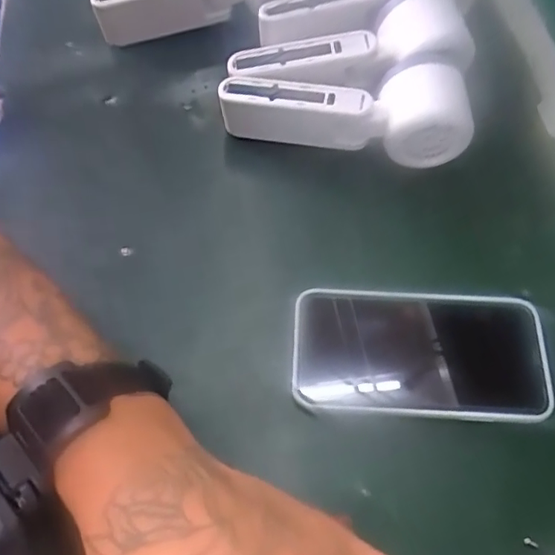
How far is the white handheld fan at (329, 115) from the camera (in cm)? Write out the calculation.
Endpoints: (225, 130), (472, 113)
True span ≈ 16.2 cm
Span in the image = √((472 - 225)² + (130 - 113)²) = 248 px
Focal length ≈ 550 px
Depth = focal length × true span / span in the image = 550 × 16.2 / 248 = 35.9 cm
